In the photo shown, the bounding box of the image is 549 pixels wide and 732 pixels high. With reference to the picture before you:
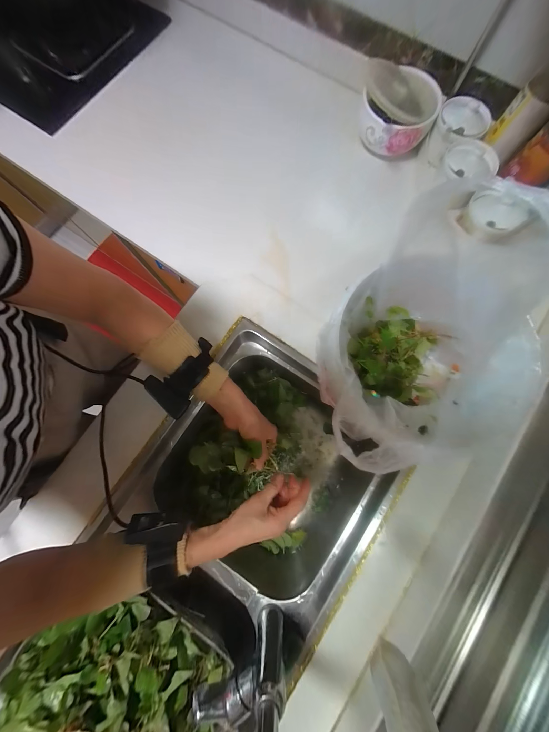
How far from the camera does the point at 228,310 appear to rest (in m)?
0.466

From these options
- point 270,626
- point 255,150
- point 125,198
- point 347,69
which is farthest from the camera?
point 125,198

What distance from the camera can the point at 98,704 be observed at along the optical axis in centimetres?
34.4

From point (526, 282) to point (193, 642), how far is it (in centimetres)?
69.3

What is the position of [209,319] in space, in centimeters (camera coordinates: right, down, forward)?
(-12.6, -8.9, 46.0)

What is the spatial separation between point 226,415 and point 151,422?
0.602 feet

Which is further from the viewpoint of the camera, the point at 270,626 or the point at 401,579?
the point at 270,626

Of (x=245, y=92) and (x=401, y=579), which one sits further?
(x=245, y=92)

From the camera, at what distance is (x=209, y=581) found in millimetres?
601

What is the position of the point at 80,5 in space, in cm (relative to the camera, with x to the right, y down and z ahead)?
(-53.8, -100.0, 66.4)

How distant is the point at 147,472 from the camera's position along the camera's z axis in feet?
1.378

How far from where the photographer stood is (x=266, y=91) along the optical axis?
2.449ft

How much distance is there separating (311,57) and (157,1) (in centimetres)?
48.1

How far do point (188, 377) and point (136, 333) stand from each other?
8.6 cm

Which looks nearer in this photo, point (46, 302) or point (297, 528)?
point (46, 302)

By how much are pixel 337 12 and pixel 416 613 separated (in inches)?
41.59

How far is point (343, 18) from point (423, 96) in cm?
21.9

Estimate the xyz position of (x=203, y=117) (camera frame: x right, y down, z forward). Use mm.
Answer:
(-264, -922, 888)

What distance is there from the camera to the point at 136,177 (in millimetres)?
1098

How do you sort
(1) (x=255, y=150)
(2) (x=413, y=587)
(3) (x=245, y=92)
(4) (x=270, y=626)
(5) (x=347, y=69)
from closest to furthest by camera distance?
(2) (x=413, y=587) < (4) (x=270, y=626) < (5) (x=347, y=69) < (3) (x=245, y=92) < (1) (x=255, y=150)

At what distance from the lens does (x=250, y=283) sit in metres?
0.476

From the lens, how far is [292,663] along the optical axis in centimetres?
35.6

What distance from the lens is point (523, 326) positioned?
0.273 metres
